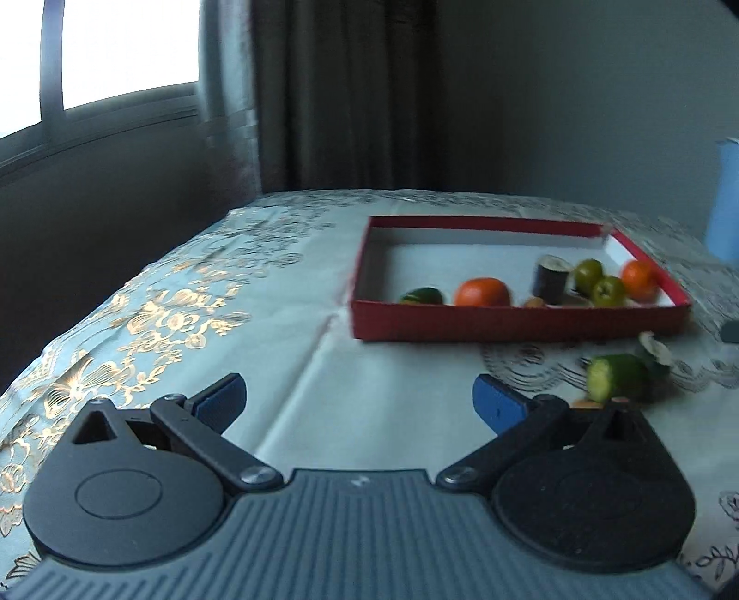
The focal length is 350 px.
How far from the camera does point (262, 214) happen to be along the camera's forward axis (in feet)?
1.810

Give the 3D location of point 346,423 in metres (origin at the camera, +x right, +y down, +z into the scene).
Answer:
(-0.008, 0.074, 0.189)

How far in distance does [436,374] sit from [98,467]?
20.0 centimetres

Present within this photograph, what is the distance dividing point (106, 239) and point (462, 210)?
744mm

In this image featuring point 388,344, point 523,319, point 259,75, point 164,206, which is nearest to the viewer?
point 523,319

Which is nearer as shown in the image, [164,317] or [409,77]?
[164,317]

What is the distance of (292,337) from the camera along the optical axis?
0.860 feet

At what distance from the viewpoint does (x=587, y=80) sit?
81.2 cm

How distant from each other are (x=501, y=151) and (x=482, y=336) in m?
1.134

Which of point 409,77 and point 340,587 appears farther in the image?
point 409,77

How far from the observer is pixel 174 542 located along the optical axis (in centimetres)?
3.8

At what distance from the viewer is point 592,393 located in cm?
17.7

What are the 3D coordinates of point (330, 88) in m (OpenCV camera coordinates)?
(-0.072, -0.507, 0.747)

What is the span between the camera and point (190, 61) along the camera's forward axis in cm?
63.5

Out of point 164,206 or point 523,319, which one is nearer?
point 523,319

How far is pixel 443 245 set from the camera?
1.292ft

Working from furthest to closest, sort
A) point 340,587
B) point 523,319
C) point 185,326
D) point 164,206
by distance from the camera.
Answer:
point 164,206 > point 185,326 > point 523,319 > point 340,587

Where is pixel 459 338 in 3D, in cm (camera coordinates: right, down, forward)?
(7.2, 3.2, 24.1)

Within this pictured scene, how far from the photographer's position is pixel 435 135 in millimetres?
1231

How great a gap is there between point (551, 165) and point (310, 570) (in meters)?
1.309

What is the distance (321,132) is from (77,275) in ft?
2.188

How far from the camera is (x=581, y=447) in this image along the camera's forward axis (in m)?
0.062

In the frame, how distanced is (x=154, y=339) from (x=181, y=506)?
0.260m
